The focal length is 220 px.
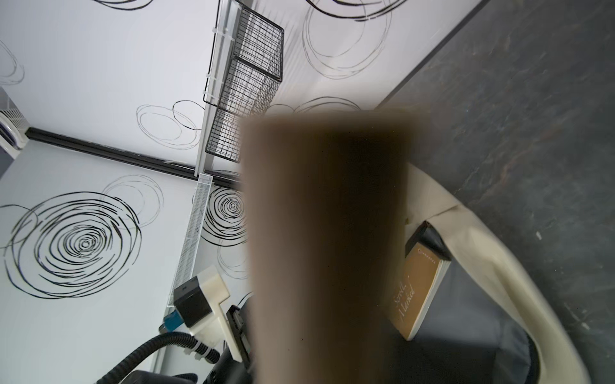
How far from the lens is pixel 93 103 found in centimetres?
64.5

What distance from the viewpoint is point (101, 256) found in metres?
0.697

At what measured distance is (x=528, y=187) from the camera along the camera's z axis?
0.922ft

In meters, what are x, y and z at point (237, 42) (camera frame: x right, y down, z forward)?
(-0.143, -0.312, 0.483)

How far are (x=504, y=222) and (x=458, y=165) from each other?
0.360 ft

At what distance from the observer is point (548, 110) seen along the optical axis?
0.281 m

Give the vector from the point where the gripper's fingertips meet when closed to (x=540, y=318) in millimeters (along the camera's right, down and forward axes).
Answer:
(264, 81, 141)

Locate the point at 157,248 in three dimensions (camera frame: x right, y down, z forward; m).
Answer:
(-0.518, 0.192, 0.774)

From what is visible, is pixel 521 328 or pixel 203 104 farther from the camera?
pixel 203 104

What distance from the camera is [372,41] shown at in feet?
1.622

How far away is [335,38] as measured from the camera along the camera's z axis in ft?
1.625

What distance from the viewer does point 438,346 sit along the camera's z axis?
0.334 metres

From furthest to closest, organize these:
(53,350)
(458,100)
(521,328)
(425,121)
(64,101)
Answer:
1. (64,101)
2. (53,350)
3. (425,121)
4. (458,100)
5. (521,328)

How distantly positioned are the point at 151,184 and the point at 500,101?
3.424 feet

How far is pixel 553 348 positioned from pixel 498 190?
17.8 cm

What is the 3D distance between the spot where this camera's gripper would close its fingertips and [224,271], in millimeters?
853

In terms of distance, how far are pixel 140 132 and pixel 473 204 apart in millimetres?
948

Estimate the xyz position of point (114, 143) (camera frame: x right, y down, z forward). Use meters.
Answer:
(-0.689, -0.163, 0.792)

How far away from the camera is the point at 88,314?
634 mm

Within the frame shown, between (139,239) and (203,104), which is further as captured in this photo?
(139,239)

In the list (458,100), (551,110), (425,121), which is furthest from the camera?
(425,121)

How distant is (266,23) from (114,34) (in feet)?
1.153

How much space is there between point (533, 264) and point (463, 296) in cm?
9.4

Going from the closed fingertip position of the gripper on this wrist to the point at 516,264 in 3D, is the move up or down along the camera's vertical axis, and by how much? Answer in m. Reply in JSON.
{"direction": "down", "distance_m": 0.033}

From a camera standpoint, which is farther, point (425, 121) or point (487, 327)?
point (425, 121)

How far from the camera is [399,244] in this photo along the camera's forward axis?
10.1 centimetres

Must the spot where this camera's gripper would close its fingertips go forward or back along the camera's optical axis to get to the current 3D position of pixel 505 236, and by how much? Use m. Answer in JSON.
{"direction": "forward", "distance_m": 0.195}
